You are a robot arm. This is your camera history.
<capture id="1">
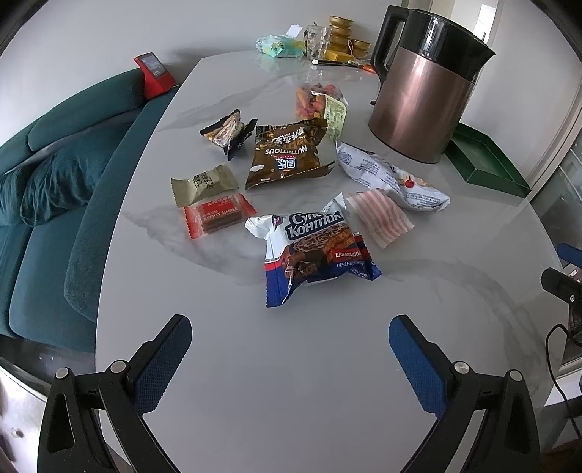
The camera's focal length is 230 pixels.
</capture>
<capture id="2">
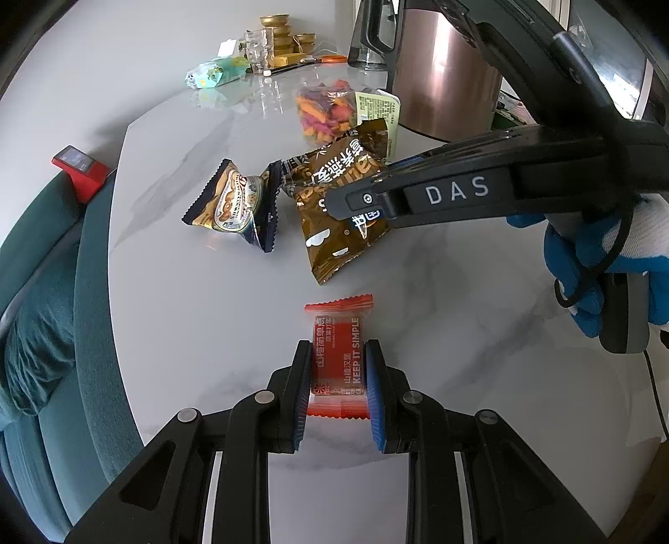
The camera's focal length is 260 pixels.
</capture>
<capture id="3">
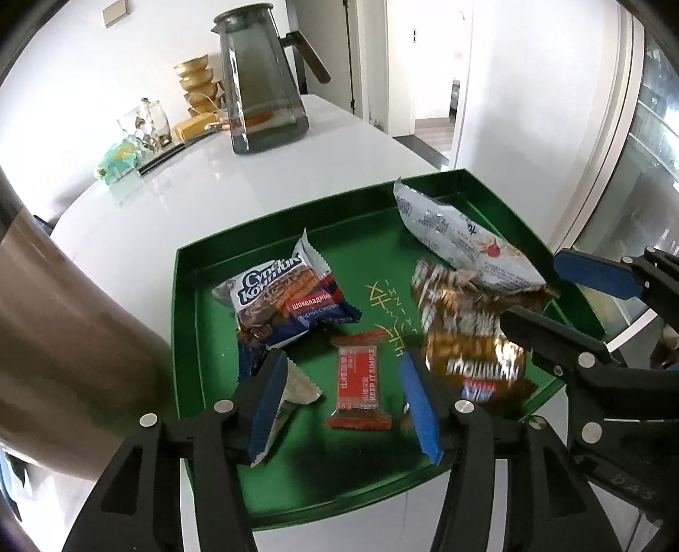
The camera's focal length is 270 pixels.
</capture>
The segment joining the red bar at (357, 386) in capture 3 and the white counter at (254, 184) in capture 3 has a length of 315 mm.
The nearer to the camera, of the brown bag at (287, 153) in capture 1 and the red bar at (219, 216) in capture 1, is the red bar.
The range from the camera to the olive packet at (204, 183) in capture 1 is 214 mm.
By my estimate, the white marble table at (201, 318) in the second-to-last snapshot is 139 mm from the camera.
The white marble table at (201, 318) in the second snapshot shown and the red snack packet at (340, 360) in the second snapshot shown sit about 89 mm from each other.
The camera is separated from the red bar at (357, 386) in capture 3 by 147 mm.
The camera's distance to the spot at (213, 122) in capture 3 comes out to 489 mm.
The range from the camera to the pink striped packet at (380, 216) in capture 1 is 215 mm.
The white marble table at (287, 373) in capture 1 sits 144 mm from the camera.
